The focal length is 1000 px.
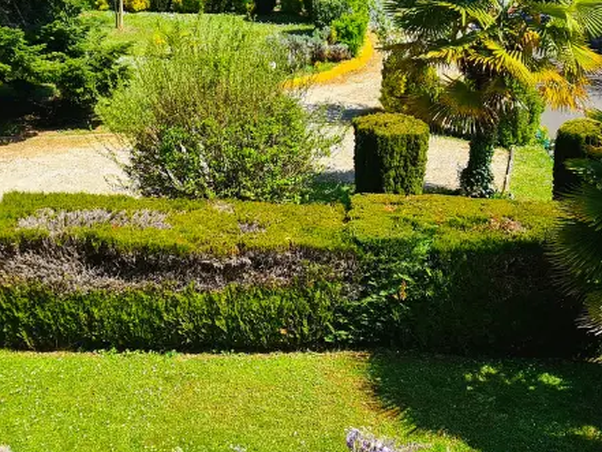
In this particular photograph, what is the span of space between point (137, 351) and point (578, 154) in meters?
6.42

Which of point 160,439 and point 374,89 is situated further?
point 374,89

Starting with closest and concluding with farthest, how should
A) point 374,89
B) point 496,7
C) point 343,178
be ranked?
point 496,7, point 343,178, point 374,89

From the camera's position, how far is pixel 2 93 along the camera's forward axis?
1999cm

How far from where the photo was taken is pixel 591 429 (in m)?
9.06

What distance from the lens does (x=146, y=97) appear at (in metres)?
12.2

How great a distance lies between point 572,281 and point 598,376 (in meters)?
1.38

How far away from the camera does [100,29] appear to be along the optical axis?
18202mm

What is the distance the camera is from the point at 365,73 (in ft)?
73.4

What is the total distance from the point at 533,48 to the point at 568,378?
4.71 metres

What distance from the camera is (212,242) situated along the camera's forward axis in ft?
33.0

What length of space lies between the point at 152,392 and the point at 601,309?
13.6ft

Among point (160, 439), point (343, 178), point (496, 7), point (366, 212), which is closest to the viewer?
point (160, 439)

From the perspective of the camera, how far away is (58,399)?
9.27 m

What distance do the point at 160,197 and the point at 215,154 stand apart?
0.83 metres

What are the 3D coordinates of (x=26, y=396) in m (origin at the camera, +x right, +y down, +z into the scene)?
(-2.57, 1.60, 9.33)

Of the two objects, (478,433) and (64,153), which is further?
(64,153)

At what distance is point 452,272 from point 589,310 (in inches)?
66.2

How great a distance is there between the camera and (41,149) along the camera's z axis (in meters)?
17.1

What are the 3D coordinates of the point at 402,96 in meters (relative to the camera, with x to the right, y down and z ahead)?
(1.67, -2.15, 16.47)

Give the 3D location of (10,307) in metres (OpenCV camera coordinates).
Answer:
(-2.99, 0.84, 10.20)

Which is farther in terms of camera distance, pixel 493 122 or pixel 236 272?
pixel 493 122

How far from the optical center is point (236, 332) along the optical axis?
1030cm
